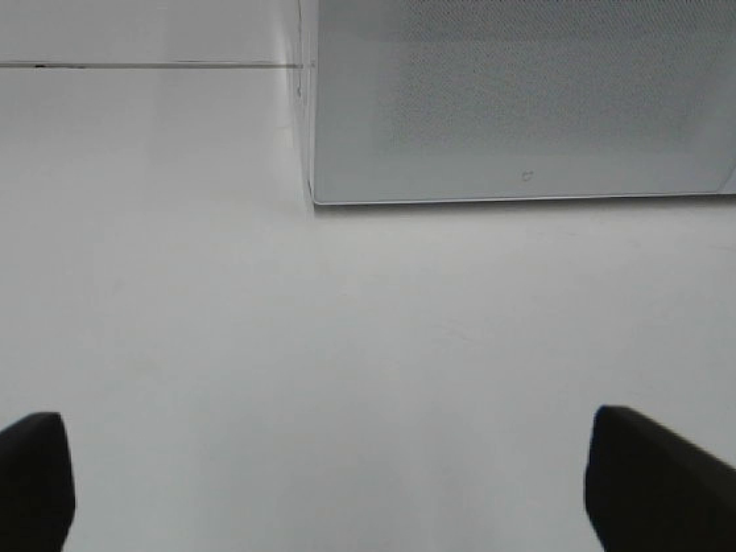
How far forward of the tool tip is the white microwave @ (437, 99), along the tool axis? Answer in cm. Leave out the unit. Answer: 36.1
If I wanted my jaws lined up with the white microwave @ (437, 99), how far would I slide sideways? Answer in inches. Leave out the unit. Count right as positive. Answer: 3.0
